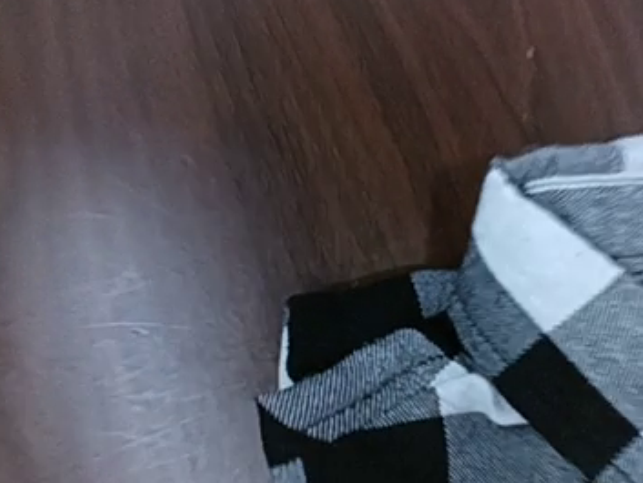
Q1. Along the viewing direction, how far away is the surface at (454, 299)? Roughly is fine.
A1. About 0.17 meters.

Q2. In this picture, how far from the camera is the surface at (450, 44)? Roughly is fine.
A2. Roughly 0.20 meters.

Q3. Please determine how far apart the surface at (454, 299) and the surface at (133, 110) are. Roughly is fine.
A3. 0.12 meters

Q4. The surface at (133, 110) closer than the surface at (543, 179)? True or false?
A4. false

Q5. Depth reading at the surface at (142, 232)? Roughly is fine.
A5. About 0.20 meters from the camera.

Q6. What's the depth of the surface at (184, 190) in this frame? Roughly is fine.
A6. That's 0.20 meters.

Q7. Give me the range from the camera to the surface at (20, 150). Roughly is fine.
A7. Close to 0.21 meters.

